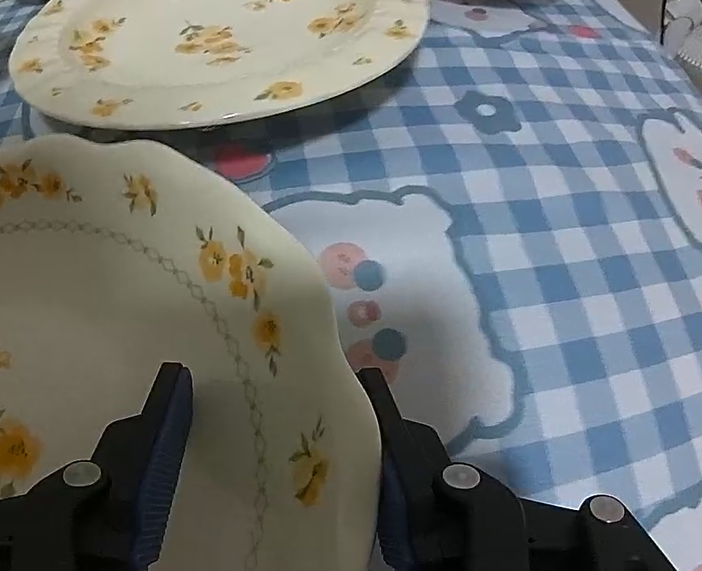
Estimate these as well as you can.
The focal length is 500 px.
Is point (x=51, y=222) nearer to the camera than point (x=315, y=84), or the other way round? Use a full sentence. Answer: Between point (x=315, y=84) and point (x=51, y=222), the lens is nearest to point (x=51, y=222).
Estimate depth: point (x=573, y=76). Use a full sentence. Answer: Measured from the camera, point (x=573, y=76) is 0.235 meters away.
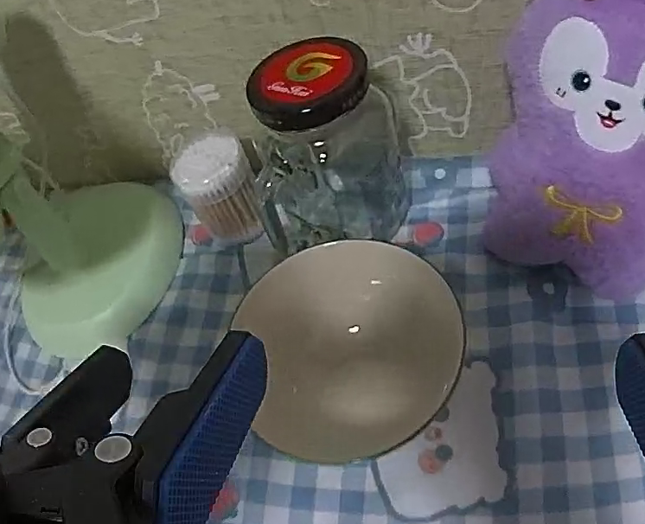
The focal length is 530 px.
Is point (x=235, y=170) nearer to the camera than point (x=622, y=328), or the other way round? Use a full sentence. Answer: Between point (x=622, y=328) and point (x=235, y=170), the lens is nearest to point (x=622, y=328).
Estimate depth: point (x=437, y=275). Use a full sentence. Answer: Measured from the camera, point (x=437, y=275) is 0.276 meters away.
